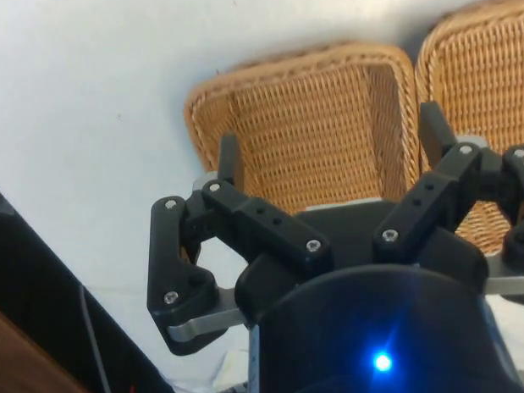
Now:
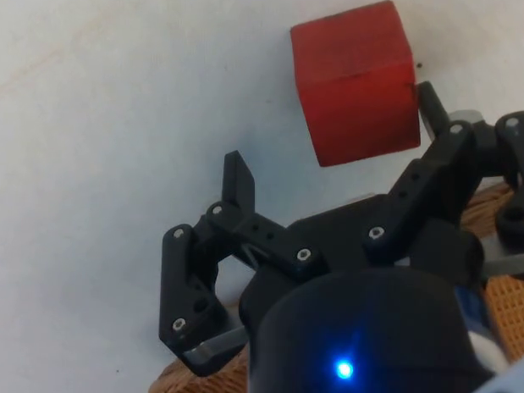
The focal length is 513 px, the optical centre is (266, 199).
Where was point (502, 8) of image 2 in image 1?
out of view
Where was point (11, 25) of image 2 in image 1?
out of view
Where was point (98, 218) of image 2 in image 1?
out of view
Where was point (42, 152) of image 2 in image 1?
out of view
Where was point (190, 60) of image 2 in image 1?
out of view
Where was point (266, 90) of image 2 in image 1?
out of view
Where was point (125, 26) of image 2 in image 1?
out of view
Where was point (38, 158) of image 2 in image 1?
out of view
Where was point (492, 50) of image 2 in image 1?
out of view
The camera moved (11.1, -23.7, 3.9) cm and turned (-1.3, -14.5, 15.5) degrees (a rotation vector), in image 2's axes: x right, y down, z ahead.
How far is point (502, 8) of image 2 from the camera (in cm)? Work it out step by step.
In image 1: out of view, so can't triangulate
Depth by eye ≈ 23.9 cm
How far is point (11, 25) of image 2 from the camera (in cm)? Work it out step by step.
In image 1: out of view, so can't triangulate
Depth by eye ≈ 24.1 cm
